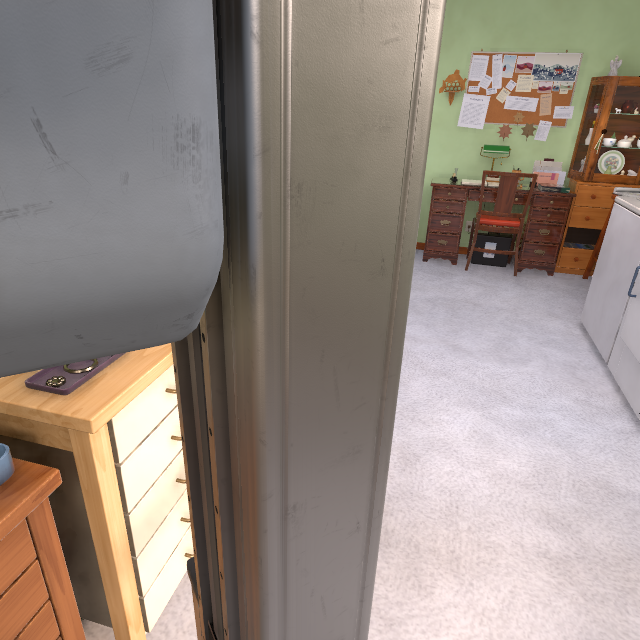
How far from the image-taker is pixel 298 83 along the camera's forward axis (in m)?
0.170

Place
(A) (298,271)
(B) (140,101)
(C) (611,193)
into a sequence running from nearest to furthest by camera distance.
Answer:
(B) (140,101), (A) (298,271), (C) (611,193)

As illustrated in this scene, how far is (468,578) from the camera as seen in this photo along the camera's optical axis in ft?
4.998

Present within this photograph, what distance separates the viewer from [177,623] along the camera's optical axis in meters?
1.357

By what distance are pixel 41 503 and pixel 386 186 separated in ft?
3.034

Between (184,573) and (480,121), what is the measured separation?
4482 millimetres

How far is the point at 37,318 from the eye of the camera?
117 mm

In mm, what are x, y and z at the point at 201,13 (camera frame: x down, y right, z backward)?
(-68, -26, -104)

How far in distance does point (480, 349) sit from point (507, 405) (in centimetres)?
62.2

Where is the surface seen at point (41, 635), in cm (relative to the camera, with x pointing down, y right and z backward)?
(59.3, -52.4, -88.3)

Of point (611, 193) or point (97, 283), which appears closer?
point (97, 283)

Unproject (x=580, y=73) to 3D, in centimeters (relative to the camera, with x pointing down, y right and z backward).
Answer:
(-216.6, 228.9, -412.9)

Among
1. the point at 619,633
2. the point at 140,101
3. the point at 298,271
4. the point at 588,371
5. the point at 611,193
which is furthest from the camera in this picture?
the point at 611,193

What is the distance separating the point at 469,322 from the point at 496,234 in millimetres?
1616

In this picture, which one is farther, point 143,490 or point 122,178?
point 143,490

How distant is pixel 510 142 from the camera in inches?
176.27

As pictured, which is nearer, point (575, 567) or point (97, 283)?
point (97, 283)

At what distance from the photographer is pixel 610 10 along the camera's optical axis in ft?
12.827

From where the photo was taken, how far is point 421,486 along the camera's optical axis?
188.8 cm

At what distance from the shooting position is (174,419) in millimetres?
1179

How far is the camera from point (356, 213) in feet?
0.671

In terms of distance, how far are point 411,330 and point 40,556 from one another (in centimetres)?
264.0

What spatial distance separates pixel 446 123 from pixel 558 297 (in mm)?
1984
